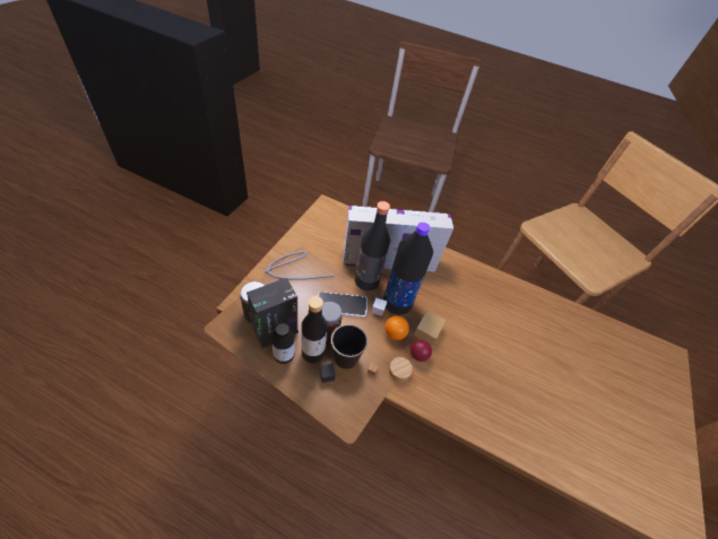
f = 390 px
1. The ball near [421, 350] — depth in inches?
Depth: 38.6 inches.
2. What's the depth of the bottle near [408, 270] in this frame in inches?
The bottle near [408, 270] sits about 37.5 inches away.
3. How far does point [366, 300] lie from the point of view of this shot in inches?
Approximately 43.9 inches.
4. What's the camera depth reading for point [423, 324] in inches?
Point [423, 324] sits about 41.2 inches away.
